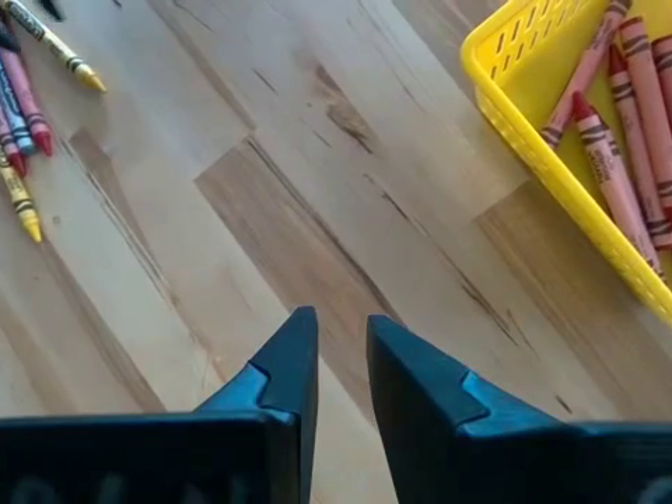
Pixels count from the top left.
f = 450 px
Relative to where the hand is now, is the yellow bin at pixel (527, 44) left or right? right
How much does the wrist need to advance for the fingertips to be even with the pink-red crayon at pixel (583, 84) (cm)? 11.4 centimeters ahead.
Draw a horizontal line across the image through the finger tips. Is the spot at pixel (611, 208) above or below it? In the image, the spot at pixel (611, 208) is above the finger tips.
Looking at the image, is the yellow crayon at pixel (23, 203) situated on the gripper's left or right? Pretty sure it's left.
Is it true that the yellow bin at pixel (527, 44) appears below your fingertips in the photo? No.
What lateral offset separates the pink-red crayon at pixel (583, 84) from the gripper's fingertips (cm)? Something like 10.9 centimeters to the right.
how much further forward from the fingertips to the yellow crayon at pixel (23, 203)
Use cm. I'd say 14.6 centimeters.
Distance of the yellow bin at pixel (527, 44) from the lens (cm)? Close to 19.0 centimeters.
